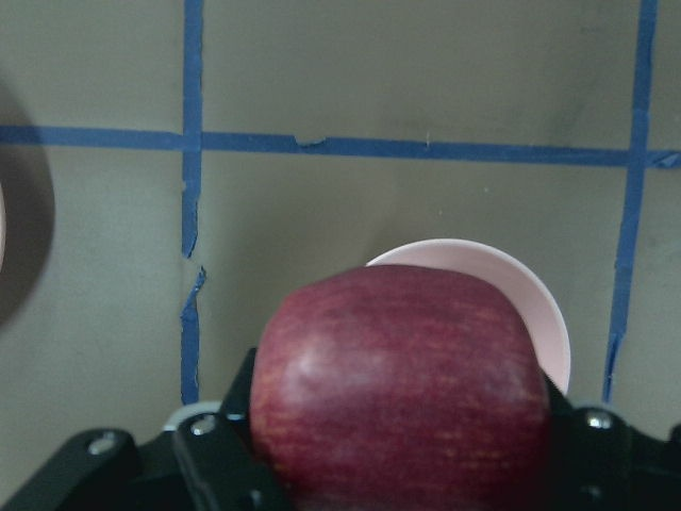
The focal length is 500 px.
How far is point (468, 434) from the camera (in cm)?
10.0
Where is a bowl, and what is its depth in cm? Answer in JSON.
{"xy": [464, 256], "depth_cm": 23.1}
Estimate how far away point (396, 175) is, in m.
0.269
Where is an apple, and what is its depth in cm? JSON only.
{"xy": [398, 391], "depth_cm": 10.1}
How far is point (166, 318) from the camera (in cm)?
27.3
